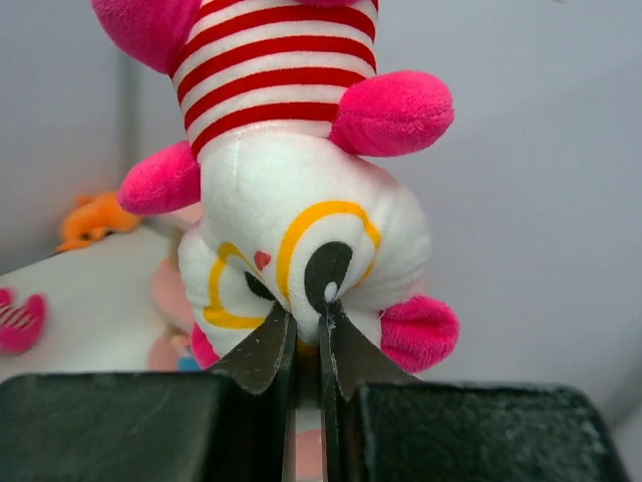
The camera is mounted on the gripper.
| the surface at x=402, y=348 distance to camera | 14.6 centimeters. |
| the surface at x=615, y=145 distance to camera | 54.9 centimeters. |
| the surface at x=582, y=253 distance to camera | 61.8 centimeters. |
